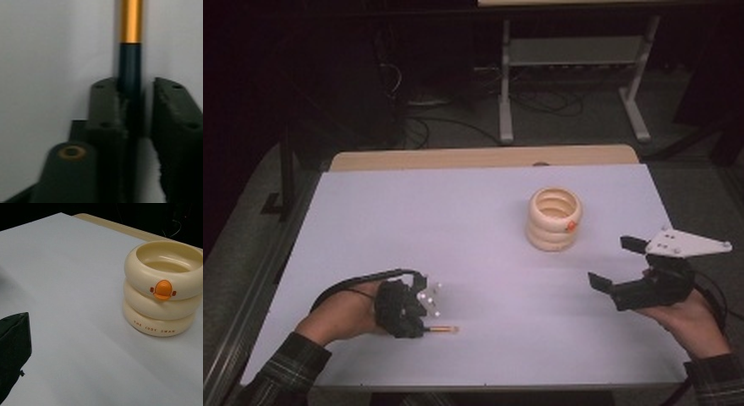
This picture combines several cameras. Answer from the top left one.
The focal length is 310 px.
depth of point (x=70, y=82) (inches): 4.4
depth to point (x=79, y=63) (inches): 4.3
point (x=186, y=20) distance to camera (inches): 4.2
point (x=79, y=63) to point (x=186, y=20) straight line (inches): 1.6
